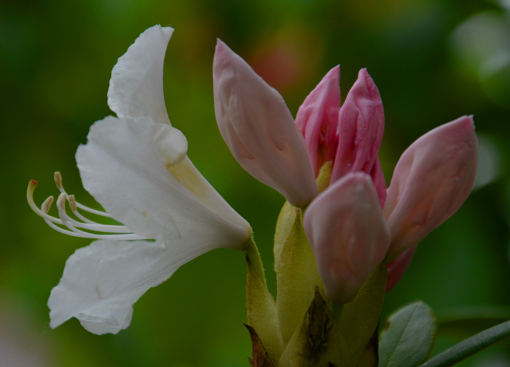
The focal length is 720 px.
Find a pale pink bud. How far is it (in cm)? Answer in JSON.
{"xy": [260, 128], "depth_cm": 14.0}
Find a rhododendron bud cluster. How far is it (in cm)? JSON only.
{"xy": [346, 160], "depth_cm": 15.0}
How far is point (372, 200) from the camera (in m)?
0.127
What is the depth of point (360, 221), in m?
0.129
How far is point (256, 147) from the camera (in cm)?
14.3
